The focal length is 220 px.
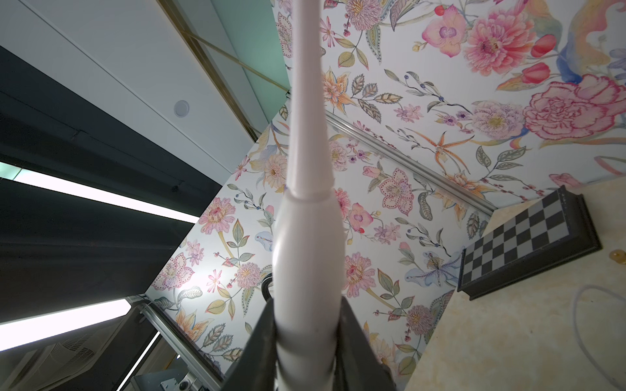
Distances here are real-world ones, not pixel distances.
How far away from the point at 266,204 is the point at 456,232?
74.7cm

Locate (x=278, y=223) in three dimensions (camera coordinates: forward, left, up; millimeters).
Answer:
(63, 8, -10)

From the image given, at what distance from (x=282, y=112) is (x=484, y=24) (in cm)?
77.6

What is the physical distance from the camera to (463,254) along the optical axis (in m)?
0.707

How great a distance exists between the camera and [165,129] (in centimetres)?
181.3

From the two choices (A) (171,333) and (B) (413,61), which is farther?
(A) (171,333)

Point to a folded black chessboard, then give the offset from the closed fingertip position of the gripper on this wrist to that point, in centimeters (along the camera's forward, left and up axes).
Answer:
[528,240], offset (39.8, -50.2, -6.1)

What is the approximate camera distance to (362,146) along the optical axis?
37.43 inches

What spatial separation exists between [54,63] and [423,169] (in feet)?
6.092

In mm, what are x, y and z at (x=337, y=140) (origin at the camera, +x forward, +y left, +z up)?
(972, -143, 197)

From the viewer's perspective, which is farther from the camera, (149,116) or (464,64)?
(149,116)

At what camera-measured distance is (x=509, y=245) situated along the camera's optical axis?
0.540m

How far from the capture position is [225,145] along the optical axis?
8.071 feet

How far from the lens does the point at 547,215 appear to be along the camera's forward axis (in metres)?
0.482

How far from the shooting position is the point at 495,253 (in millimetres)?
568

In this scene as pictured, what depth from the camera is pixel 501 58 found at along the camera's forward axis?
42.2 centimetres

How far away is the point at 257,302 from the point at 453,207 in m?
0.828

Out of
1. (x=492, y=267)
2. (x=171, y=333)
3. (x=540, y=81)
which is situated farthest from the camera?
(x=171, y=333)
